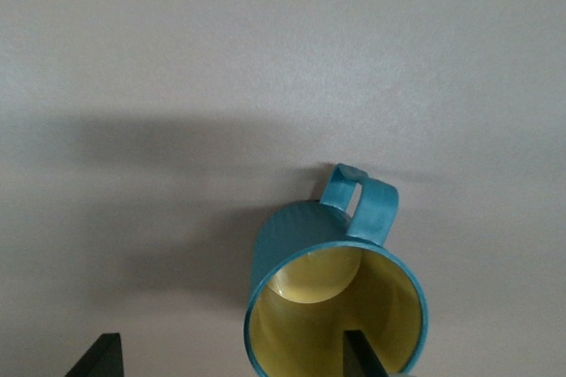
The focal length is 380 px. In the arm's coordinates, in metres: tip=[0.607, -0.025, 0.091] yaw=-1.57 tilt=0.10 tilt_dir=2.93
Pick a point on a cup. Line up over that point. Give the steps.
Cup: pixel (327, 278)
Going straight down, the gripper lands at: (244, 257)
Offset right in the image ≈ 0.056 m
Offset up in the image ≈ -0.012 m
Image right, in the arm's axes = (cos(yaw), sin(yaw)) = (cos(-1.57), sin(-1.57)) = (0.001, -1.000)
Image up, in the arm's axes = (-sin(yaw), cos(yaw)) = (1.000, 0.001)
Move = offset right × image right + offset up × image up = 0.056 × (0.001, -1.000) + (-0.012) × (1.000, 0.001) = (-0.012, -0.056) m
New position = tip + move = (0.607, -0.025) + (-0.012, -0.056) = (0.595, -0.081) m
Distance to move = √((-0.012)² + (-0.056)²) = 0.057 m
Lined up before moving (within 0.02 m)? 0.057 ≥ 0.02, so no
